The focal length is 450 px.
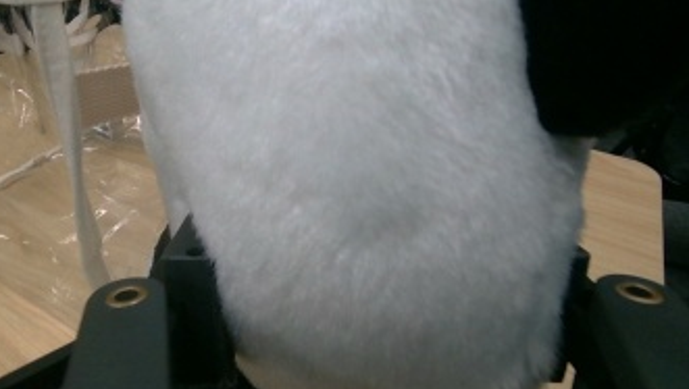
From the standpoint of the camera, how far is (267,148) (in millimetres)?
65

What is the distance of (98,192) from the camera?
36.9 cm

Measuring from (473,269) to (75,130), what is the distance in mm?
153

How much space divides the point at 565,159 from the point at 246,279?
5.1 centimetres

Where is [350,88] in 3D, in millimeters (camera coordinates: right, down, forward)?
(1, -14, 61)

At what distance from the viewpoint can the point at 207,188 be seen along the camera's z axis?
0.229 feet

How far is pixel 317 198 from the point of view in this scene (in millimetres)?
64

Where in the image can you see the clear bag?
(1, 86)

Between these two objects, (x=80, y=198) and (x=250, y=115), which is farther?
(x=80, y=198)

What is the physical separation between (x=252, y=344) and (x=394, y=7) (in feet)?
0.181

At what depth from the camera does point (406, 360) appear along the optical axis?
0.068m

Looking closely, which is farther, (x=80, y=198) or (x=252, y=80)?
(x=80, y=198)

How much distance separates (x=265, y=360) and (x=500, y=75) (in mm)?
56

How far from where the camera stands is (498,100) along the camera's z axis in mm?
63

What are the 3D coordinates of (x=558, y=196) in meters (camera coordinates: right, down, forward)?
(0.031, 0.000, 0.068)

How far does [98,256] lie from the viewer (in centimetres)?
19.9

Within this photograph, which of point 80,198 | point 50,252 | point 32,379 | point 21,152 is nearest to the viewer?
point 32,379

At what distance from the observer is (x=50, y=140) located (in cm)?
41.4
